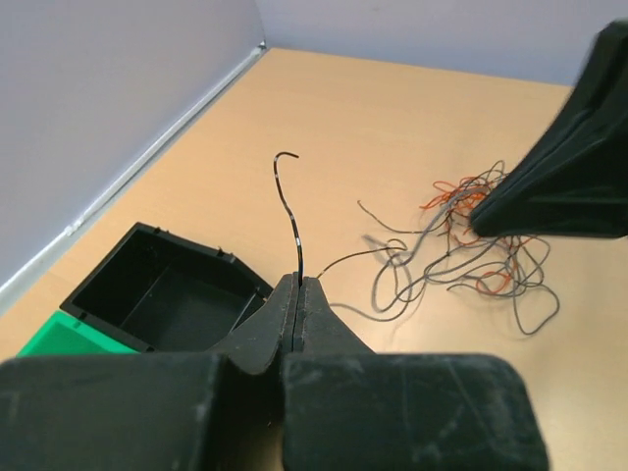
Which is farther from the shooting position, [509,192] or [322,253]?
[322,253]

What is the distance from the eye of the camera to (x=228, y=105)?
27.28 inches

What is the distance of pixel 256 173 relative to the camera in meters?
0.573

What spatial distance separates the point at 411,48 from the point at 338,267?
47.2 centimetres

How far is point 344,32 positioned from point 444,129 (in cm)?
31.2

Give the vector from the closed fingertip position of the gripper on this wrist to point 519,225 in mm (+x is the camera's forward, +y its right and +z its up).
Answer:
(77, 126, 26)

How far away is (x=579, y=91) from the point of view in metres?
0.204

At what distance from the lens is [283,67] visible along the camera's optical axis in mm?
745

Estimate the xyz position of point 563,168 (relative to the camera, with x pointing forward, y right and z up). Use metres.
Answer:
(0.199, 0.129, 0.038)

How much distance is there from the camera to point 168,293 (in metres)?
0.461

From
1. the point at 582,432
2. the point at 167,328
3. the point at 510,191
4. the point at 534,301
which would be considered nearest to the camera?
the point at 510,191

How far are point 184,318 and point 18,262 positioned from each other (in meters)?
0.279

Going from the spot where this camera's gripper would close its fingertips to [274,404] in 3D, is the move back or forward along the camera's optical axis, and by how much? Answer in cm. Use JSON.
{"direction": "back", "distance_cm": 9.5}

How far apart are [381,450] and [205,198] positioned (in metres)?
0.558

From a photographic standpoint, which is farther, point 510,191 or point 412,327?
point 412,327

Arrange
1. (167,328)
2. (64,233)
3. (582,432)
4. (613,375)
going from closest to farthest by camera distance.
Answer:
1. (582,432)
2. (613,375)
3. (167,328)
4. (64,233)

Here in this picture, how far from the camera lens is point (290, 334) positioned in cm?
8.9

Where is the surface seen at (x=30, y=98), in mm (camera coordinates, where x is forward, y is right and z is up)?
(473, -356, 177)

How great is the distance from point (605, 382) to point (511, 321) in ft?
0.293

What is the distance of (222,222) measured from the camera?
0.523 metres

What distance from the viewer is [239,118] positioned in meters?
0.664

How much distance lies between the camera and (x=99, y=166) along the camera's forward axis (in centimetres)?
58.5

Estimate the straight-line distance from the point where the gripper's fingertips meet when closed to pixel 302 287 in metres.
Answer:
0.023

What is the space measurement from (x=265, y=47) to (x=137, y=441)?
0.915 meters

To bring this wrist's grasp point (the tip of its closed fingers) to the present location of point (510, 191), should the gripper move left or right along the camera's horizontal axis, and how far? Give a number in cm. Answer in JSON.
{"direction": "right", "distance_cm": 11.6}

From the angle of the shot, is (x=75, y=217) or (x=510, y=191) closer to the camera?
(x=510, y=191)

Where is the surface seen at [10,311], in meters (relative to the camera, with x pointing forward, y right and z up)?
(0.482, -0.389, -0.090)
